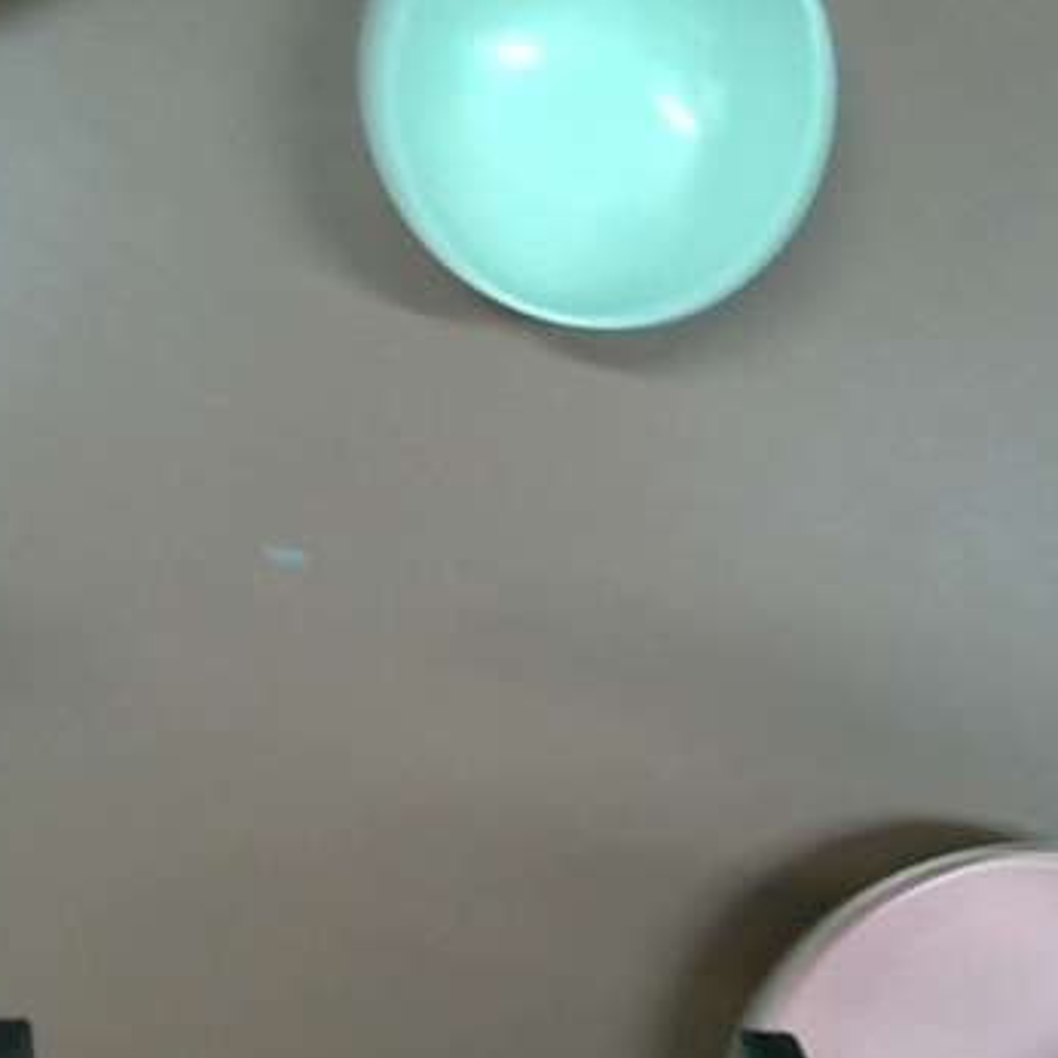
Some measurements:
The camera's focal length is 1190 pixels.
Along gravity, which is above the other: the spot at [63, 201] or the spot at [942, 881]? the spot at [942, 881]
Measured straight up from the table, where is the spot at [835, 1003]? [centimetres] 2.2 cm
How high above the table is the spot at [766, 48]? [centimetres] 3.3 cm
